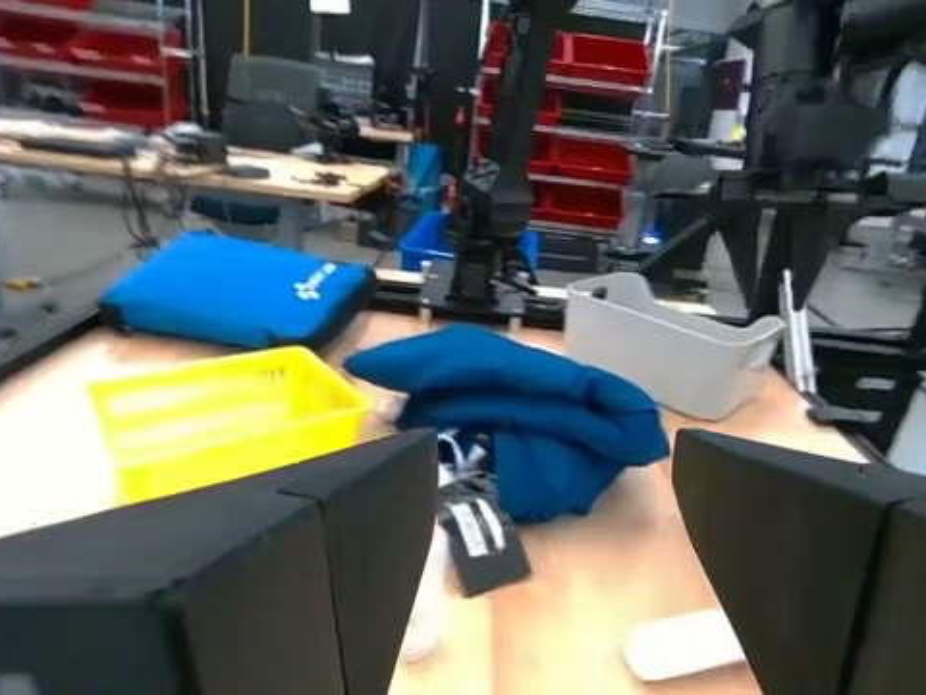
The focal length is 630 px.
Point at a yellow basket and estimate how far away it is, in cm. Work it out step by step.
Position in the image: (222, 417)
Edge pixels: (109, 444), (352, 388)
Span in pixels = √((352 - 109)² + (444 - 388)²) = 249 px
Real span ≈ 16.1 cm
Depth = focal length × real span / span in pixels = 630 × 16.1 / 249 = 40.7 cm
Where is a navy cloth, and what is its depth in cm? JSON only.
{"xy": [570, 421], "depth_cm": 39.1}
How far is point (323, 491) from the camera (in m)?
0.063
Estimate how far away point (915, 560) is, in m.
0.058
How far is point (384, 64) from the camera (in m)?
3.934
